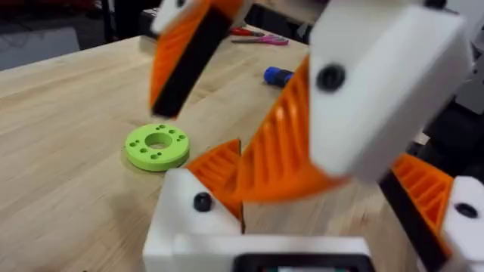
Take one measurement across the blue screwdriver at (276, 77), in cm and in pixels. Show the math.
Real span ≈ 4.1 cm
Edge pixels: (275, 85), (279, 68)
Apparent span = √((279 − 275)² + (85 − 68)²) = 17 px
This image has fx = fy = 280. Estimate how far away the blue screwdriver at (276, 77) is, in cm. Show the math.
Depth = focal length × real span / apparent span = 280 × 4.1 / 17 = 67.5 cm
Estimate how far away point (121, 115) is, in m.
0.458
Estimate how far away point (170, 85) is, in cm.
19.6
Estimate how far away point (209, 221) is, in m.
0.114
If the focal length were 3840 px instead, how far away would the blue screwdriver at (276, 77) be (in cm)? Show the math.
Depth = focal length × real span / apparent span = 3840 × 4.1 / 17 = 926.1 cm
